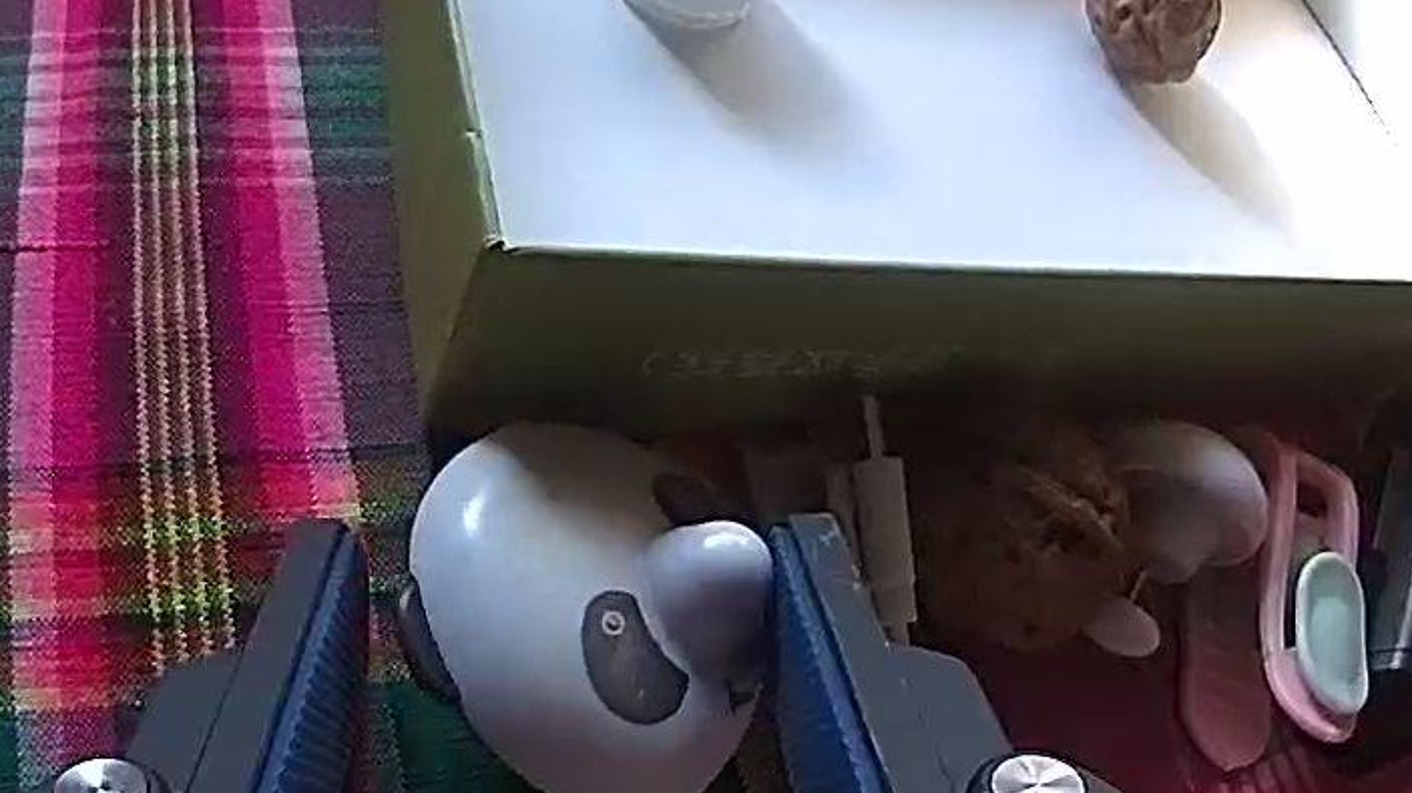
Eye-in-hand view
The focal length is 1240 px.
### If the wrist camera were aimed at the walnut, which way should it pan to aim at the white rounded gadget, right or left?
Left.

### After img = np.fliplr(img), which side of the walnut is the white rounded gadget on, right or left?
Right.

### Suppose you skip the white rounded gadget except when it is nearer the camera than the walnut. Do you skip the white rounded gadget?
No.

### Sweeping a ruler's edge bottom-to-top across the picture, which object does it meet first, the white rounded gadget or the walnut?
The white rounded gadget.

